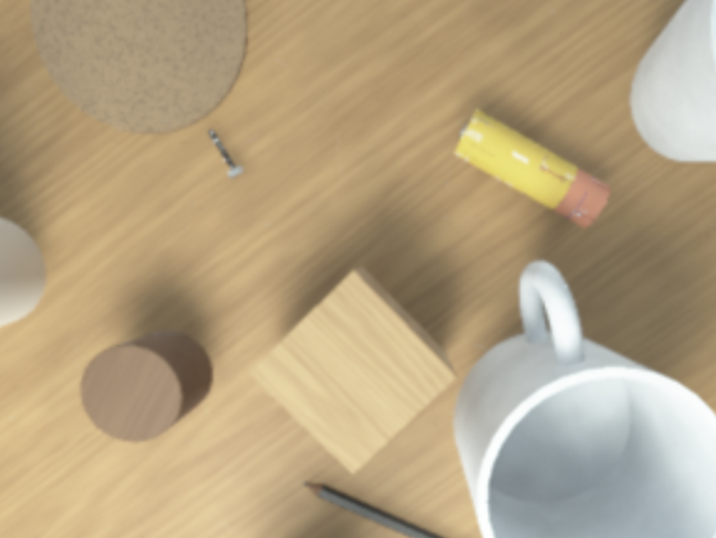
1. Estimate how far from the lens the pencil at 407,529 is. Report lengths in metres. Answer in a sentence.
The range from the camera to the pencil at 407,529 is 0.298 metres.
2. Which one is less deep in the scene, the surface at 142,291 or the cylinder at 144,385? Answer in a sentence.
Of the surface at 142,291 and the cylinder at 144,385, the lower depth value goes to the cylinder at 144,385.
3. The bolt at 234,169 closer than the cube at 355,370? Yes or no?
no
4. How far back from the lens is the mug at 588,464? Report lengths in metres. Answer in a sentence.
From the viewpoint of this photo, the mug at 588,464 is 0.294 metres away.
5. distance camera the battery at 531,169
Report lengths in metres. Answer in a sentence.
From the lens, the battery at 531,169 is about 0.277 metres away.
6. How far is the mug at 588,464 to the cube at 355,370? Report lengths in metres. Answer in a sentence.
The mug at 588,464 and the cube at 355,370 are 0.140 metres apart.
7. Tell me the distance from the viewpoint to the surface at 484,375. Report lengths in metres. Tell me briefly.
The camera depth at the surface at 484,375 is 0.271 metres.
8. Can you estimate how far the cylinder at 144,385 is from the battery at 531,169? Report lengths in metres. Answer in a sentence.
The distance of the battery at 531,169 from the cylinder at 144,385 is about 0.190 metres.
